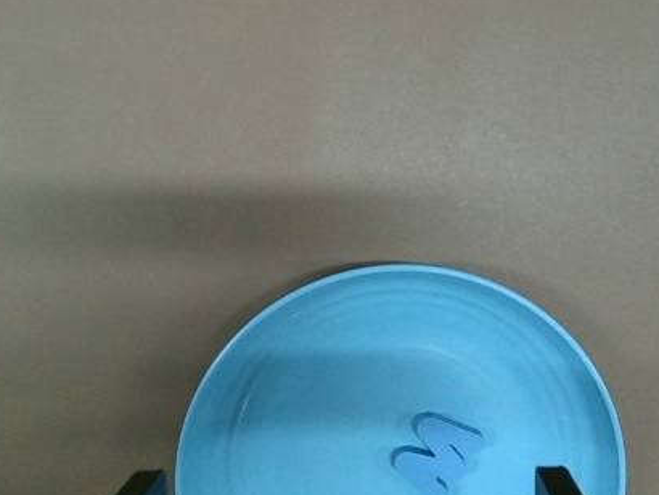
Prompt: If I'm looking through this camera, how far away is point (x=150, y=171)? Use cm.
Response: Approx. 29.0 cm

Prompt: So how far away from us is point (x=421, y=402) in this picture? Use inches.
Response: Approx. 11.2 in

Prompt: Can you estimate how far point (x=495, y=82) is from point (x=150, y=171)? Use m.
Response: Approx. 0.161 m

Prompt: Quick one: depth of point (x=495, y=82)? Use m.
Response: Approx. 0.275 m

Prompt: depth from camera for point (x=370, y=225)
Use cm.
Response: Approx. 28.4 cm

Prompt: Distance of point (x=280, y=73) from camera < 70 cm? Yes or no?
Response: Yes

